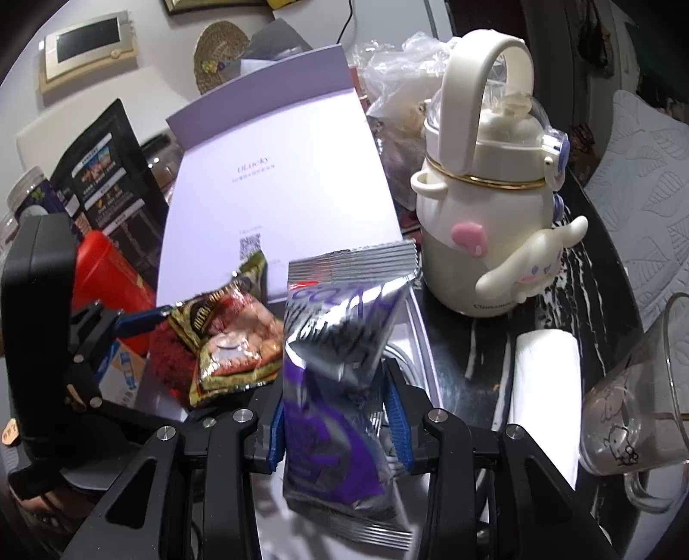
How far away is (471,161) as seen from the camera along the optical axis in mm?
104

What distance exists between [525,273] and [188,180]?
317 millimetres

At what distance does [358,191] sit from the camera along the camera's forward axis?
0.19 m

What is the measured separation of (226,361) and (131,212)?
0.26 m

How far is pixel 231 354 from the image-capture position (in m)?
0.14

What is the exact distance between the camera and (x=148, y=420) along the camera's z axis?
0.10 metres

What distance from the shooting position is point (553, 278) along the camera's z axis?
0.13 m

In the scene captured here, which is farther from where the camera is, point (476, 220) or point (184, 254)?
point (184, 254)

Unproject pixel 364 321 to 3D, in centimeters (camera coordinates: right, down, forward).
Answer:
(0.9, 1.0, 9.3)

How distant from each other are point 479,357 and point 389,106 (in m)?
0.22

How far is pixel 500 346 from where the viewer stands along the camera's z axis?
17.4 centimetres

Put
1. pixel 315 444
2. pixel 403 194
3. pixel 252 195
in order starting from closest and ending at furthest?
pixel 315 444 < pixel 252 195 < pixel 403 194

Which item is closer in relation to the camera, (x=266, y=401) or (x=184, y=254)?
(x=266, y=401)

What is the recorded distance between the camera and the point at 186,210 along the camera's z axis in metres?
0.23

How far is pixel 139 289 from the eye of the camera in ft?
0.83

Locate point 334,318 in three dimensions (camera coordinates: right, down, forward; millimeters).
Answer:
(-2, 9, 94)

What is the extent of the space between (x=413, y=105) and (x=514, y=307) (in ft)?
0.65

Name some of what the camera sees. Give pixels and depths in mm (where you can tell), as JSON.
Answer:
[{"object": "white roll", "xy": [545, 396], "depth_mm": 119}, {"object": "cereal packet", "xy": [233, 345], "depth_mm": 138}, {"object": "glass cup", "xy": [642, 409]}, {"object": "cream character water bottle", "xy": [487, 216]}, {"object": "silver-and-purple snack packet", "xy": [340, 375], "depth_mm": 87}]
